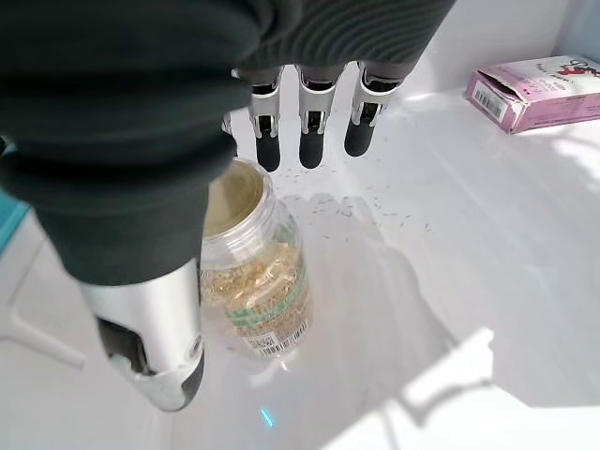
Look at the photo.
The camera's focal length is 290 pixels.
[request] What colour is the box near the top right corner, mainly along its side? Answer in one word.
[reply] Pink
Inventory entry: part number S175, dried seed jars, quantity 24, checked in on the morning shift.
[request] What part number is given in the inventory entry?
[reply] The part number given is S175.
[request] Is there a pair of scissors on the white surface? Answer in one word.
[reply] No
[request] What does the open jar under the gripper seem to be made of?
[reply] It seems to be made of clear plastic.
[request] How far apart are the spot at (307, 262) and the bottle at (251, 272) in real space, point to point?
[reply] 7.4 centimetres
